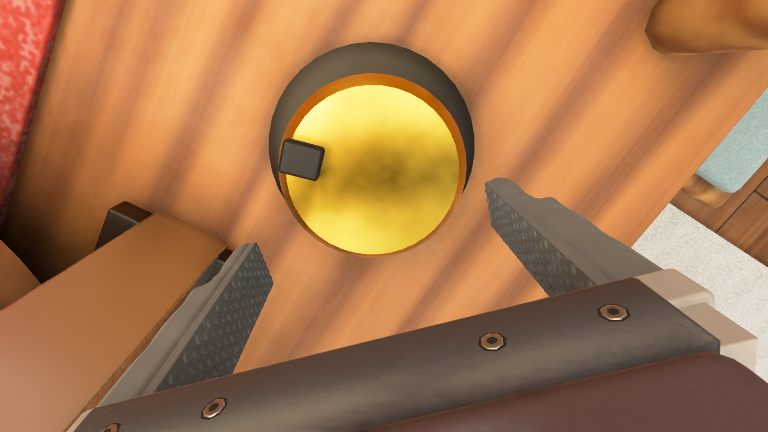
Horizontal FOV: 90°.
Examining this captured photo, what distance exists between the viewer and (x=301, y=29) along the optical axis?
226 millimetres

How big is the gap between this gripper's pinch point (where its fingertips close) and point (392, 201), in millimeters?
19

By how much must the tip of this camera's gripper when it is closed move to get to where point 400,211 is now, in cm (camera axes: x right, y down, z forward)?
(1.3, -1.1, 0.9)

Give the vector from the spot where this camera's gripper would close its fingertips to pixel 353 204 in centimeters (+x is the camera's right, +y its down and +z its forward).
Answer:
(-1.1, -1.5, 0.7)

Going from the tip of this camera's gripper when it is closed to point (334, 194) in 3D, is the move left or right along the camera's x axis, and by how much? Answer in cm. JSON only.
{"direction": "left", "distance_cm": 2.0}

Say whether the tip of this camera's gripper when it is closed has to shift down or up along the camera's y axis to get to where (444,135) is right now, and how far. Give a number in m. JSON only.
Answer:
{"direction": "up", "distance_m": 0.047}

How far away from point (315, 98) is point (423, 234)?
85 millimetres

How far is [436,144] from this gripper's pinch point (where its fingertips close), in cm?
5.2

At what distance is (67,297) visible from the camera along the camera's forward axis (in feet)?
0.546

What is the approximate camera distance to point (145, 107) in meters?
0.238

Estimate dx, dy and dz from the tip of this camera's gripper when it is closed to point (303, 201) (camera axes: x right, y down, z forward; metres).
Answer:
(-0.036, -0.016, 0.005)

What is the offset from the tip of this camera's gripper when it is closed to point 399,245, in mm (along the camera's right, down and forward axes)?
(12, 6, 15)

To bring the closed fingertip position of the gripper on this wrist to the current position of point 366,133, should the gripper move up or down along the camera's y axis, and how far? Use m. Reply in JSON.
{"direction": "up", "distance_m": 0.047}

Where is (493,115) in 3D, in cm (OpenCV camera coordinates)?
(7.0, -6.4, 24.6)

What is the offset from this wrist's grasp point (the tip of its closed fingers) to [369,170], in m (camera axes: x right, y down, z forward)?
(-0.003, -0.031, 0.001)

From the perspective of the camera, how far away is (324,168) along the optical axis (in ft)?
0.608

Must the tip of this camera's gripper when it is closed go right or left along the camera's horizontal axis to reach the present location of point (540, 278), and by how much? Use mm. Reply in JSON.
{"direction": "right", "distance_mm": 57}

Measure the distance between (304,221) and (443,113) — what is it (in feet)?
0.282

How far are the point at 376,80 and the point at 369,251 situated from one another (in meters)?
0.084

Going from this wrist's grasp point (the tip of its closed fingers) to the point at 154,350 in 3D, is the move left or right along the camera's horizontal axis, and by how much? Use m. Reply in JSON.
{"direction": "left", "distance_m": 0.064}
